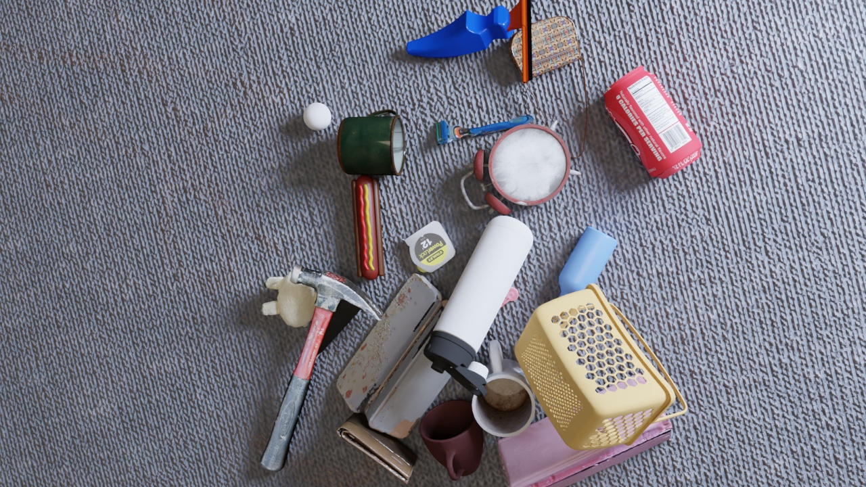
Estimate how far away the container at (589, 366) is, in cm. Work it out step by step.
Opposite edges: (549, 300), (634, 441)
True size ≈ 21.3 cm
Size in pixels = sqrt((634 - 549)^2 + (441 - 300)^2) = 165 px
Focal length ≈ 620 px
Depth = focal length * true size / size in pixels = 620 * 21.3 / 165 = 80.0 cm
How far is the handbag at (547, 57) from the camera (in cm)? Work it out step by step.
Opposite edges: (537, 21), (574, 158)
True size ≈ 20.0 cm
Size in pixels = sqrt((574 - 537)^2 + (158 - 21)^2) = 142 px
Depth = focal length * true size / size in pixels = 620 * 20.0 / 142 = 87.3 cm
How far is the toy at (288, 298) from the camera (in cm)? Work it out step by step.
Opposite edges: (261, 307), (315, 307)
True size ≈ 7.9 cm
Size in pixels = 315 - 261 = 54 px
Depth = focal length * true size / size in pixels = 620 * 7.9 / 54 = 90.7 cm
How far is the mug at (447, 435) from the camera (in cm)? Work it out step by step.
Opposite edges: (439, 404), (471, 474)
True size ≈ 10.9 cm
Size in pixels = sqrt((471 - 439)^2 + (474 - 404)^2) = 77 px
Depth = focal length * true size / size in pixels = 620 * 10.9 / 77 = 87.8 cm
